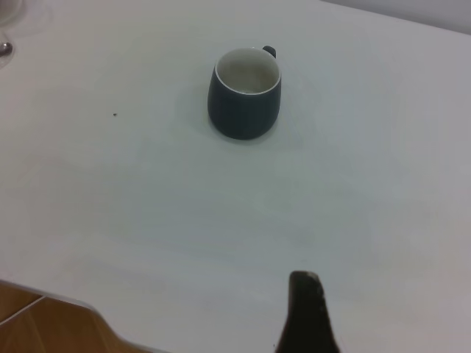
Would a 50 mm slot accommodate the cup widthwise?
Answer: no
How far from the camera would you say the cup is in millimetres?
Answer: 519 mm
